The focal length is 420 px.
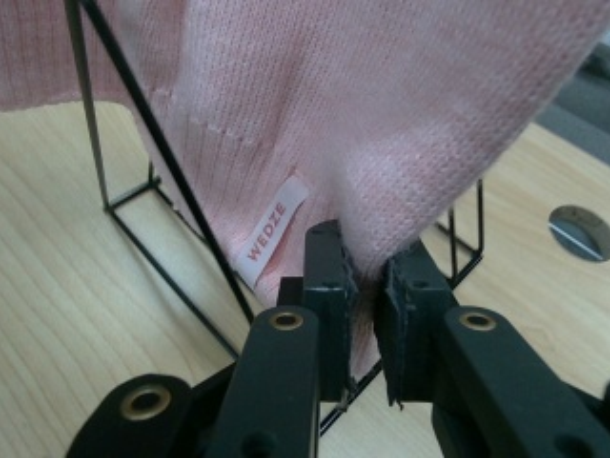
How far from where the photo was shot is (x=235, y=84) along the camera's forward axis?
0.128 meters

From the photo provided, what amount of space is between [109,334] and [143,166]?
12.2 centimetres

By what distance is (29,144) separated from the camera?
0.989ft

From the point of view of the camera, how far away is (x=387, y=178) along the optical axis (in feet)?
0.274

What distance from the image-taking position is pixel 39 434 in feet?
0.654

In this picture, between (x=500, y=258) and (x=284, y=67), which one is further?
(x=500, y=258)

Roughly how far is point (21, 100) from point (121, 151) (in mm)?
158

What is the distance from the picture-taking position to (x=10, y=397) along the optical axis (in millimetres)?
207

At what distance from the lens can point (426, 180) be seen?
3.16 inches

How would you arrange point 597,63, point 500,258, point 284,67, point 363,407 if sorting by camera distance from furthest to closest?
1. point 597,63
2. point 500,258
3. point 363,407
4. point 284,67

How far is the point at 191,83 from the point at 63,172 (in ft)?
0.658

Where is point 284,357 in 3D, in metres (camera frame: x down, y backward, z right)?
(0.019, -0.060, -0.003)

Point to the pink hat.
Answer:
[368, 105]

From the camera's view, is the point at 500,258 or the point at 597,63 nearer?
the point at 500,258

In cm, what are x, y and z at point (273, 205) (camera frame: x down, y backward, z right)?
(-0.9, -14.9, -1.1)

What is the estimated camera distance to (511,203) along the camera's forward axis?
0.299 meters

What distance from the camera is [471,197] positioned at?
299 mm

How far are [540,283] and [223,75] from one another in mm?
239

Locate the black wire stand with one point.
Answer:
[161, 134]

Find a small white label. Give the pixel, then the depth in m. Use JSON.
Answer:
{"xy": [271, 229], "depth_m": 0.150}
